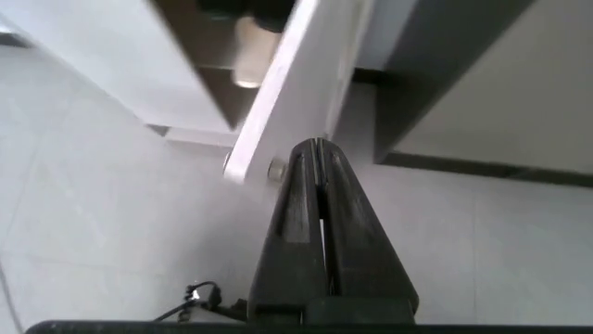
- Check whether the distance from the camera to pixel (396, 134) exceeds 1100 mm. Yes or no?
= No.
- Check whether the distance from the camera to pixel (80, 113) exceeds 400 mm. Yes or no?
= Yes.
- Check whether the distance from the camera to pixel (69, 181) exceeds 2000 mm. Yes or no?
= No.
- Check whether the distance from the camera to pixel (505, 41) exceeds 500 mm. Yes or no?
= No.
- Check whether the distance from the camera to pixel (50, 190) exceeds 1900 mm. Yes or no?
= No.
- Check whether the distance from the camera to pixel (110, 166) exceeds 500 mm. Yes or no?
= Yes.
